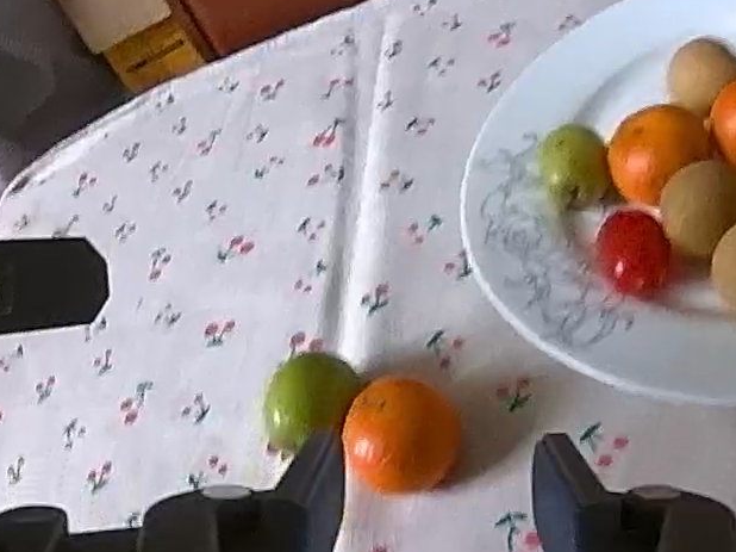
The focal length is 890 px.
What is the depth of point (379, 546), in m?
0.232
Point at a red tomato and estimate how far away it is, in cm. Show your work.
Position in the image: (630, 247)
Edges: (633, 209), (633, 296)
Size in the image = 296 − 209 = 87 px
Physical size ≈ 2.5 cm
Distance = focal length × physical size ÷ size in the image = 890 × 2.5 ÷ 87 = 25.6 cm
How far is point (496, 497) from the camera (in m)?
0.230
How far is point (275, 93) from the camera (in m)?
0.435
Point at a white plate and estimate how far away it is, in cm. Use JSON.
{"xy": [677, 345], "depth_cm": 22.6}
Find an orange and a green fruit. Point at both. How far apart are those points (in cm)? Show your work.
Orange: at (398, 430), depth ≈ 23.1 cm
Green fruit: at (312, 388), depth ≈ 25.1 cm
Difference across the image ≈ 2.7 cm
Depth difference = 25.1 − 23.1 = 2.0 cm
Total distance = √(difference across the image² + depth difference²) = √(2.7² + 2.0²) = 3.4 cm
